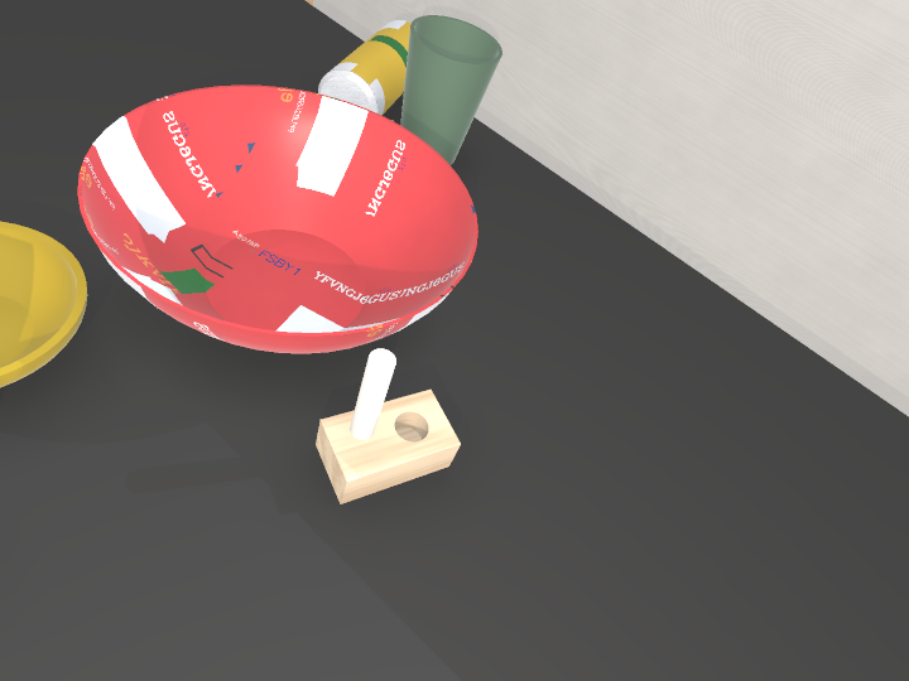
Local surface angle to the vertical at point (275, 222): 48°
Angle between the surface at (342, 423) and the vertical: 89°
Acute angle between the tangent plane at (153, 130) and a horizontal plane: 65°
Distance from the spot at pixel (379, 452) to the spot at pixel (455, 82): 29.1 centimetres
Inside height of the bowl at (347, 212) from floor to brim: 7.4 centimetres
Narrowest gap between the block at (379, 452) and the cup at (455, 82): 24.4 centimetres
